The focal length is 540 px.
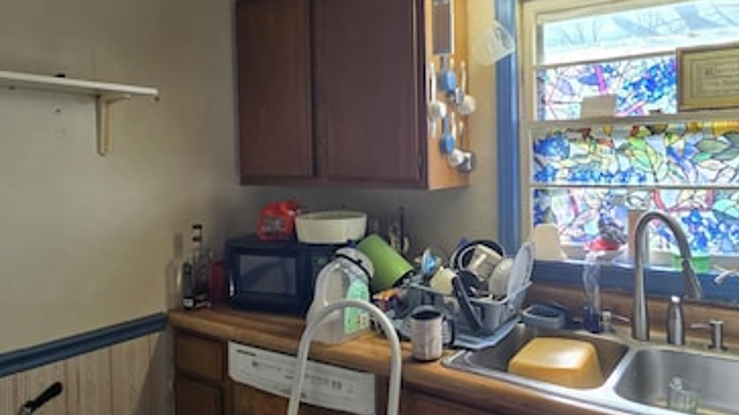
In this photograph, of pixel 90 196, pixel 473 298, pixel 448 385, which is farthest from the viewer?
pixel 90 196

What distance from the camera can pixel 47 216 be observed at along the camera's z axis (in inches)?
75.8

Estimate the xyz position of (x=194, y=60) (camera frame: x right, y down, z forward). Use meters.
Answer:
(-0.68, -0.60, 2.26)

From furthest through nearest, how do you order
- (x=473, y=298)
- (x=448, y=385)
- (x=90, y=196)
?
(x=90, y=196)
(x=473, y=298)
(x=448, y=385)

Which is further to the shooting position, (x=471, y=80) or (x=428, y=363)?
(x=471, y=80)

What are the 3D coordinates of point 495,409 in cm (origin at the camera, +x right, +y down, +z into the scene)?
(33, 51, 136)

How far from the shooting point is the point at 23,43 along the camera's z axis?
1.84 m

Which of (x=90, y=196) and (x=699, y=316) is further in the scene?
(x=90, y=196)

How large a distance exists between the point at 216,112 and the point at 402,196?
850 mm

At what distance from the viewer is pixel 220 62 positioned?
7.72 feet

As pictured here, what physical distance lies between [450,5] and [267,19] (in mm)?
824

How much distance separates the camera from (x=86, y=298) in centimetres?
203

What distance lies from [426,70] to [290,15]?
68 centimetres

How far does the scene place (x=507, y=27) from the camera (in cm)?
196

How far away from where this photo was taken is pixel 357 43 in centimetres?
198

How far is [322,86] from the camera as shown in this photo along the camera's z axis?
211cm

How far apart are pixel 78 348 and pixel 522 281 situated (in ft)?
4.92

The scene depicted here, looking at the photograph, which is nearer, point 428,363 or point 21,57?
point 428,363

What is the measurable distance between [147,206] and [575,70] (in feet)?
5.53

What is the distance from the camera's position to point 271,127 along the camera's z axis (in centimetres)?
230

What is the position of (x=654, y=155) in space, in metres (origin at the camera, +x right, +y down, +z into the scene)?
(1.01, -0.18, 1.74)

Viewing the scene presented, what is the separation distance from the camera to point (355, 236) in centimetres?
211

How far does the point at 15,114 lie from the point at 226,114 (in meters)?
0.74
